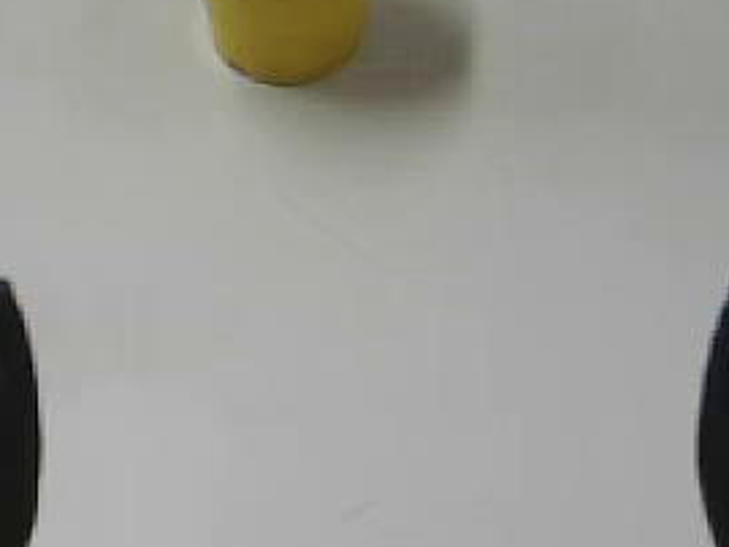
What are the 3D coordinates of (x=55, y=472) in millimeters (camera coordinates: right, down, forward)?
(-76, 48, 338)

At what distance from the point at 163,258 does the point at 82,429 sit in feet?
0.170

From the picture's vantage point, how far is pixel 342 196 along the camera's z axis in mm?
378

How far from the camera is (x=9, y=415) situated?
0.373ft

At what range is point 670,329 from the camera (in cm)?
35.6

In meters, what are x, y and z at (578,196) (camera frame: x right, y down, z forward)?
(0.061, -0.022, 0.378)

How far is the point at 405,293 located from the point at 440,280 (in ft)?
0.035

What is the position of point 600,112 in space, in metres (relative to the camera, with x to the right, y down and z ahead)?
(0.070, -0.048, 0.393)

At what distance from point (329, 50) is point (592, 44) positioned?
8.3 centimetres

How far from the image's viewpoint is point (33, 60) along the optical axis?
40.5 centimetres

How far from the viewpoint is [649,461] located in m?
0.337

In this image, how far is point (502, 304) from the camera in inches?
14.18

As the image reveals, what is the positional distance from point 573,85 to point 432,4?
0.054 m

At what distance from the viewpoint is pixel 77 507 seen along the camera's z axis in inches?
13.12

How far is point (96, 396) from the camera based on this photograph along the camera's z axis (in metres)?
0.348

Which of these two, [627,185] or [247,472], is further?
[627,185]

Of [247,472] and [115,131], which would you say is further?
[115,131]

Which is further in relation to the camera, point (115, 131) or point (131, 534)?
point (115, 131)

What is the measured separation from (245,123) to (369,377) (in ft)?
0.298

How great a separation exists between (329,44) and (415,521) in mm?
140

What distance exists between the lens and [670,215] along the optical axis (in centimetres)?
37.4
